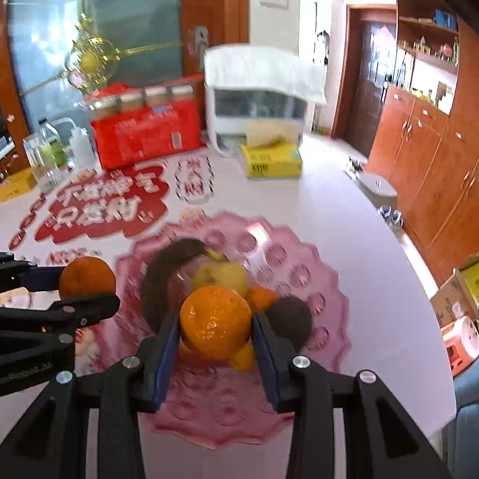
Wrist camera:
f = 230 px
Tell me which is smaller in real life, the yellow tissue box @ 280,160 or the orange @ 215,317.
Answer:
orange
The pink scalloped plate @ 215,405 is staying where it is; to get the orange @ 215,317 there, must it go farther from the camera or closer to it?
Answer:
farther
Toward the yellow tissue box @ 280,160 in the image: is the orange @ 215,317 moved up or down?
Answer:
up
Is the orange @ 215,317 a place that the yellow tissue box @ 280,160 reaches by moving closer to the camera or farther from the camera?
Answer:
closer
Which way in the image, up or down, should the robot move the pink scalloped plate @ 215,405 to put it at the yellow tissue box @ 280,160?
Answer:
up
